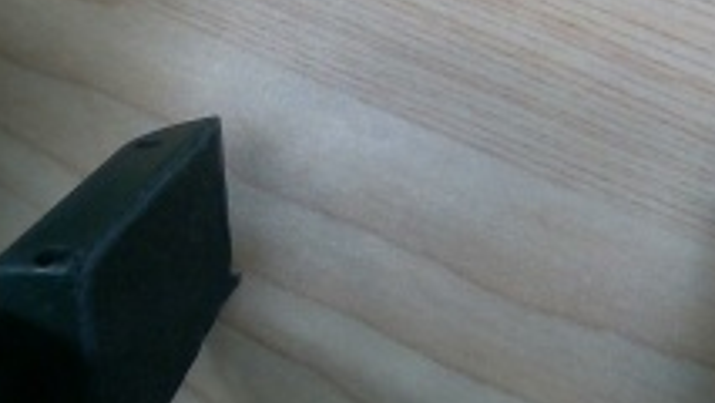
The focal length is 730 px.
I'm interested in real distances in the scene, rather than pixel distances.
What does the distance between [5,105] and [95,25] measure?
19 millimetres

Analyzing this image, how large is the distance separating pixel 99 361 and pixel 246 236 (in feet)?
0.144

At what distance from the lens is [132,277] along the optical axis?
70mm

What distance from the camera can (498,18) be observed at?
11.9 cm

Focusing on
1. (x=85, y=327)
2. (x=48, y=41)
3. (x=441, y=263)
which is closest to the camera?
(x=85, y=327)

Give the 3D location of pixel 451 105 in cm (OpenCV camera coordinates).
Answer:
(1.5, -1.5, 11.3)

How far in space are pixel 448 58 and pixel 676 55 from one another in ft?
0.122

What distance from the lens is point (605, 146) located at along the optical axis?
4.26 inches

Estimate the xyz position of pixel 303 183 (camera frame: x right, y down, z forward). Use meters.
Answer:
(-0.008, -0.003, 0.111)

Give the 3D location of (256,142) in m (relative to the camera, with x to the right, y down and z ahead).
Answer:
(-0.015, -0.009, 0.114)

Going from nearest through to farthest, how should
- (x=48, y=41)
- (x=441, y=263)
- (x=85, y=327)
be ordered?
(x=85, y=327), (x=441, y=263), (x=48, y=41)

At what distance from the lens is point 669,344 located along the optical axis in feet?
0.315

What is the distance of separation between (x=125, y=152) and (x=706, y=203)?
79 millimetres

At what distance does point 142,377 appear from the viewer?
74mm

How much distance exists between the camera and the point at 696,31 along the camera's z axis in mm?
114

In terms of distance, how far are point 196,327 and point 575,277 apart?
5.1cm

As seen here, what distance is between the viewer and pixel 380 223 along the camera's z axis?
0.351ft

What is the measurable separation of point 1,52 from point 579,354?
0.338 ft

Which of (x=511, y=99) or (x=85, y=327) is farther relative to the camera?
(x=511, y=99)

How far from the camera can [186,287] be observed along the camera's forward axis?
0.271 ft

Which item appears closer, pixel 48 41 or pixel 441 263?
pixel 441 263

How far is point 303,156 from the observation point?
112 millimetres
